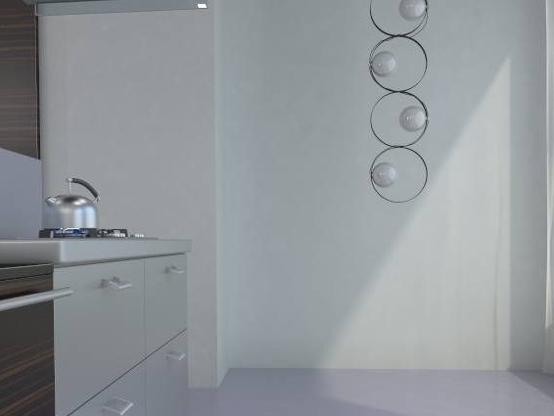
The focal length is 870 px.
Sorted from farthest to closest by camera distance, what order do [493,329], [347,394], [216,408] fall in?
[493,329]
[347,394]
[216,408]

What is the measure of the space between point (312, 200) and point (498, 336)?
1575 mm

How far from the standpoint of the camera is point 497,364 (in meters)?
6.06

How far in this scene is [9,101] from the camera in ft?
17.4

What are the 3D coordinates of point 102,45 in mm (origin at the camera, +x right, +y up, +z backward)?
(-1079, 1003, -5360)

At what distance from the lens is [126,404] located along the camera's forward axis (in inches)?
96.2

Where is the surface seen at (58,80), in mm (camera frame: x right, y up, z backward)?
(-1360, 793, -5360)

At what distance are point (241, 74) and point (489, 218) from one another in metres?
1.98

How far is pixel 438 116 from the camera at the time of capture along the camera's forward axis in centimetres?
614

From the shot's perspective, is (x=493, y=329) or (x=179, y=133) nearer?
(x=179, y=133)

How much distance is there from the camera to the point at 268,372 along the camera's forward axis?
5902 mm

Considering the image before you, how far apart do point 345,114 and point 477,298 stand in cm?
156

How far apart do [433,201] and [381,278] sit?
25.1 inches

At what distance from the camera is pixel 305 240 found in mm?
6138

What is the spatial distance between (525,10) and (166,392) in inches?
158

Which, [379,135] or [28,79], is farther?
[379,135]

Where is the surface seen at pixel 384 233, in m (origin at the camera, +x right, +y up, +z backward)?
(0.74, -0.18, -6.12)

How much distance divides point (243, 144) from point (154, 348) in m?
3.17

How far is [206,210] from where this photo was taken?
5.30 meters

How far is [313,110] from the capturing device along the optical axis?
20.2ft

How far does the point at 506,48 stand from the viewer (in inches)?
242

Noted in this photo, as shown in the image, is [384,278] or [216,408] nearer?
[216,408]

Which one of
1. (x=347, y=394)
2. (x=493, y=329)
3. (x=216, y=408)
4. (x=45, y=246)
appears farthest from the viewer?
(x=493, y=329)
